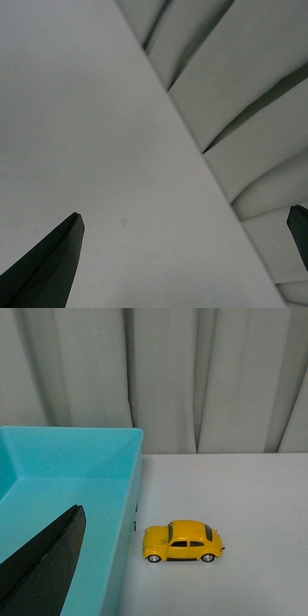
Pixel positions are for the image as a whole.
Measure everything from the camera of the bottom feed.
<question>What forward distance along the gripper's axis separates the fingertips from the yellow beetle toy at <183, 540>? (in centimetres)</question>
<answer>The forward offset of the yellow beetle toy at <183, 540> from the gripper's fingertips along the gripper's pointing direction is 17.1 cm.</answer>
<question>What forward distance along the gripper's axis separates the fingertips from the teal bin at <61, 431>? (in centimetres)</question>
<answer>The forward offset of the teal bin at <61, 431> from the gripper's fingertips along the gripper's pointing direction is 33.0 cm.</answer>
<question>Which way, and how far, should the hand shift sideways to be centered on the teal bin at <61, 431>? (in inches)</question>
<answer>I need to move sideways to line up with the teal bin at <61, 431>, and the move is 7.1 in to the left.</answer>
